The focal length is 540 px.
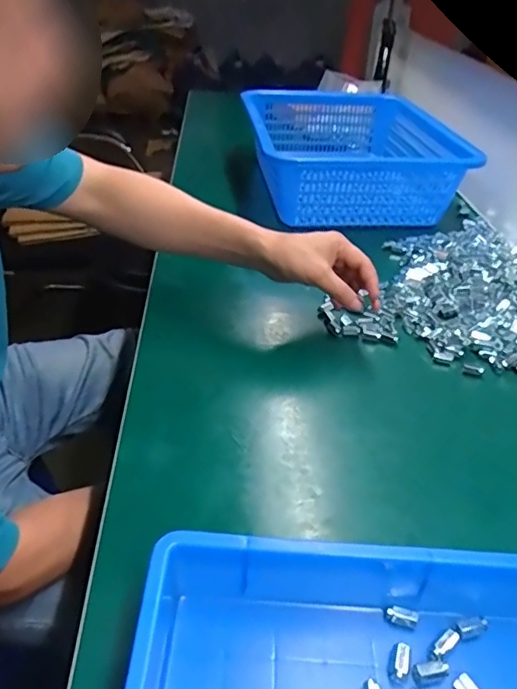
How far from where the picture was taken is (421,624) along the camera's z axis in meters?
0.374

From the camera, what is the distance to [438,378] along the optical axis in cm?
61.0

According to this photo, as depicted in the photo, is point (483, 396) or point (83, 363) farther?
point (83, 363)

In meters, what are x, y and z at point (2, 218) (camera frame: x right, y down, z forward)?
(-0.710, -0.348, 1.483)

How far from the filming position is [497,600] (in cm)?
38.0

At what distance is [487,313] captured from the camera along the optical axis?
2.243ft

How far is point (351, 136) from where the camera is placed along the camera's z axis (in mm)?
1201

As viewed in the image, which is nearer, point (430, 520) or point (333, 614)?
point (333, 614)

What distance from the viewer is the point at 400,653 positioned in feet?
1.166

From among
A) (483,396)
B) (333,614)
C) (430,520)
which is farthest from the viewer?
(483,396)

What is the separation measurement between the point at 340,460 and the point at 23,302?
1.412 metres

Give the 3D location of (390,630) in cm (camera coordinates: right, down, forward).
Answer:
(9.2, 19.9, 37.3)

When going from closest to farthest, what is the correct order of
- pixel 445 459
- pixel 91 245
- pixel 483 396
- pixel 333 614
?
pixel 333 614 < pixel 445 459 < pixel 483 396 < pixel 91 245

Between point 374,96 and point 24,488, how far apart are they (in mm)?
1032

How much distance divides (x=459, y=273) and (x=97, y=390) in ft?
1.931

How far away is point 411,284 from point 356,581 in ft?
1.479

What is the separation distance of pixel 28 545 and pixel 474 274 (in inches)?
24.80

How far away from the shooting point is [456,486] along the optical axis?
501mm

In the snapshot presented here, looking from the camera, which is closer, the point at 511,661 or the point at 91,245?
the point at 511,661

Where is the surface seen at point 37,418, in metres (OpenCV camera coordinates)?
(-0.330, 0.111, 0.800)

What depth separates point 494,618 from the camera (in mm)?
378

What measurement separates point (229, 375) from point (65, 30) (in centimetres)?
35.4

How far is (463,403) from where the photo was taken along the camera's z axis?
0.586 meters
